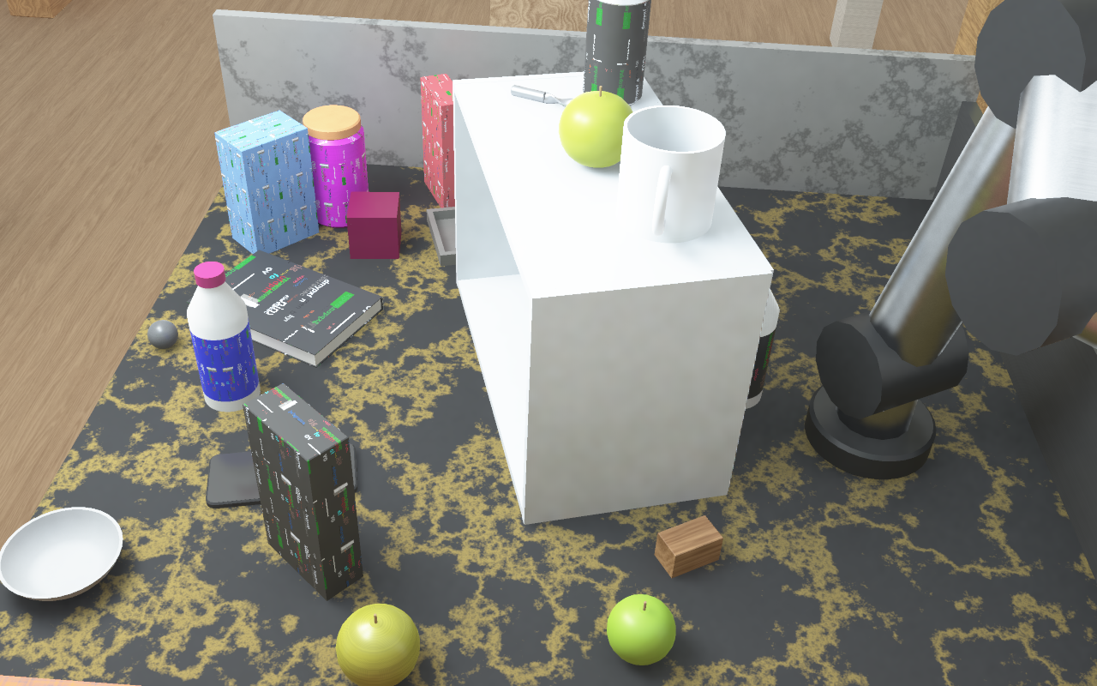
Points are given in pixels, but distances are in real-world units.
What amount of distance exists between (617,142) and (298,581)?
0.515 m

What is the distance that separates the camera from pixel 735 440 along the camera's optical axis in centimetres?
107.9

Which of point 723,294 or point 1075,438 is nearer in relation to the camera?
point 723,294

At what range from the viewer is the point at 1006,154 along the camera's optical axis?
88.0 centimetres

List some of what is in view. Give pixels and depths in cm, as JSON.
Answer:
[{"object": "ball", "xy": [163, 334], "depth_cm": 125.5}]

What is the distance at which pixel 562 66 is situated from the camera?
1.531 meters

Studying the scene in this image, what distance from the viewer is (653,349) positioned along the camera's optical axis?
978mm

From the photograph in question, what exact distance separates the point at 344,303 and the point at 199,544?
1.247 ft

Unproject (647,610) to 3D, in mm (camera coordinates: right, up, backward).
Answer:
(86, -232, -941)

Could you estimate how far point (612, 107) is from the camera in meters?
1.043

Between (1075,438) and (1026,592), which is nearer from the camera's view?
(1026,592)

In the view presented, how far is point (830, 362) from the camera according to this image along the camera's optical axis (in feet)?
3.723

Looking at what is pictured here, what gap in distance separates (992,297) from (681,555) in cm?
39.3

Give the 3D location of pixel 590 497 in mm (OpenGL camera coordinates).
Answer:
(42, -154, -1084)

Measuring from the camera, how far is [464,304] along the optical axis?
135.7cm

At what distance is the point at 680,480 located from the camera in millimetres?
1098

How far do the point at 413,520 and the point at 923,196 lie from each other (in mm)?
967
